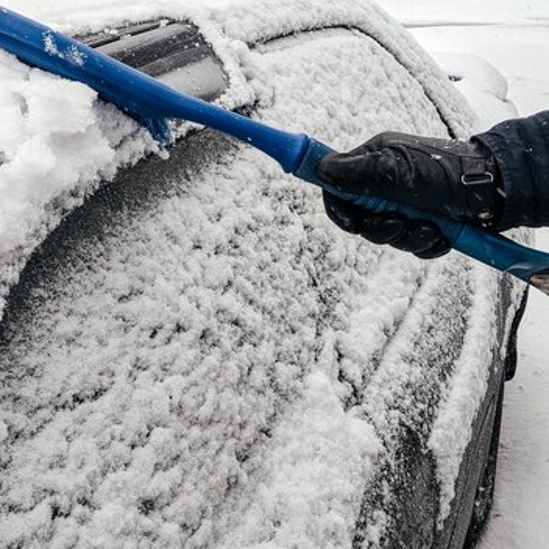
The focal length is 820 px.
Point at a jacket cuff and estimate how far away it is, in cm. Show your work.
Pixel: (510, 181)
Edges: (495, 127), (523, 225)
Size in pixels = √((523 - 495)² + (225 - 127)²) = 102 px
True size ≈ 8.7 cm
Depth = focal length × true size / size in pixels = 820 × 8.7 / 102 = 69.9 cm
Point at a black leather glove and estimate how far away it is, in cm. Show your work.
Pixel: (414, 186)
Edges: (323, 194), (501, 189)
Size in pixels = √((501 - 323)² + (194 - 189)²) = 178 px
True size ≈ 14.6 cm
Depth = focal length × true size / size in pixels = 820 × 14.6 / 178 = 67.3 cm
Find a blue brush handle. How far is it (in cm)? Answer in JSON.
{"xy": [467, 233], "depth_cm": 67.6}
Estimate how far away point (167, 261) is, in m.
0.586
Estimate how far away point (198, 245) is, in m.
0.609
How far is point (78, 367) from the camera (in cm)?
51.3
